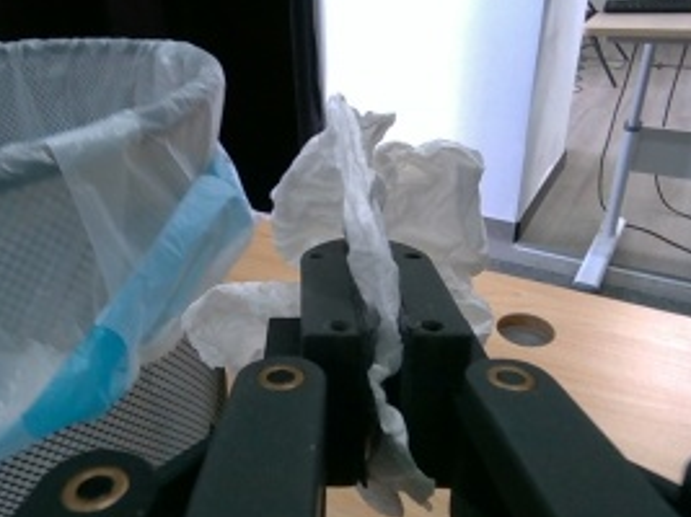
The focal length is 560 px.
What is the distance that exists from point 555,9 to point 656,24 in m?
0.411

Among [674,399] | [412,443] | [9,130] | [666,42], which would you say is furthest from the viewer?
[666,42]

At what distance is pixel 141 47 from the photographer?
29.2 centimetres

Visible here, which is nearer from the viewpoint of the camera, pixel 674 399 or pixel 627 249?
pixel 674 399

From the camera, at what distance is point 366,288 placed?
0.298 ft

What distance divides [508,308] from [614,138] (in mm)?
2463

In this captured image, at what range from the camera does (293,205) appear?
0.147 m

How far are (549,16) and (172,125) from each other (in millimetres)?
1706

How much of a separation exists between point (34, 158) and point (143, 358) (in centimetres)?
6.6

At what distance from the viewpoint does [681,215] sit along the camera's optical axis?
199.4 centimetres

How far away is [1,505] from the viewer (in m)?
0.205

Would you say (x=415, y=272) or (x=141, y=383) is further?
(x=141, y=383)

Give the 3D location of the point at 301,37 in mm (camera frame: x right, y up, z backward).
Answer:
(-117, 581, -1466)

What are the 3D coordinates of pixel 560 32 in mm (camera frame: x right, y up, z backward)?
(663, 703, -1776)

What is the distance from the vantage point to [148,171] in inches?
6.76

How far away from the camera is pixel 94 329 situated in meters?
0.145

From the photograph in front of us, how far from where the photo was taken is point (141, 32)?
1.442 m
